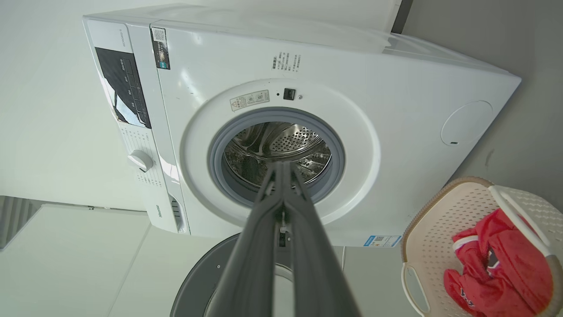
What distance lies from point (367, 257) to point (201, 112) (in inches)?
38.45

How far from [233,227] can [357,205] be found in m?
0.38

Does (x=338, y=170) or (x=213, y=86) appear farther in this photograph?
(x=338, y=170)

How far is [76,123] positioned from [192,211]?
0.99 metres

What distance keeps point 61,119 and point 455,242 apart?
1707 millimetres

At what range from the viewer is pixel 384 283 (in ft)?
2.80

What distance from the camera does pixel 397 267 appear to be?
77.8 centimetres

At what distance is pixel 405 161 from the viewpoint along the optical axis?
52.4 centimetres

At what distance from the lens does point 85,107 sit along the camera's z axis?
1.04 m

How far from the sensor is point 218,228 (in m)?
0.68

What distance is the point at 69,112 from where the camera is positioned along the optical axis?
1.06 meters

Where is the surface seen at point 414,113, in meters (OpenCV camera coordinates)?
(0.279, -0.090, 0.444)

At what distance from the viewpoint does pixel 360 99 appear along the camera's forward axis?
1.388 feet

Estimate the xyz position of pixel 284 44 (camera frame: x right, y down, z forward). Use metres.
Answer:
(0.009, -0.187, 0.361)

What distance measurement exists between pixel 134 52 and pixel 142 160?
0.811 feet

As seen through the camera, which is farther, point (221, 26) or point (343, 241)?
point (343, 241)

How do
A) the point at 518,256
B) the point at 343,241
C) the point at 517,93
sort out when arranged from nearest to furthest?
the point at 518,256
the point at 517,93
the point at 343,241

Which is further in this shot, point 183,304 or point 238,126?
point 183,304

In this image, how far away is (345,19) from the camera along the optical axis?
859 millimetres

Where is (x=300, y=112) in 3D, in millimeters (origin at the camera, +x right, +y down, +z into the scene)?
(45, -96, 465)

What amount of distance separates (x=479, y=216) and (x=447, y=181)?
132 mm

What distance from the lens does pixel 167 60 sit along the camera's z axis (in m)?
0.38

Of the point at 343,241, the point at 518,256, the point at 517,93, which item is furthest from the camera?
the point at 343,241
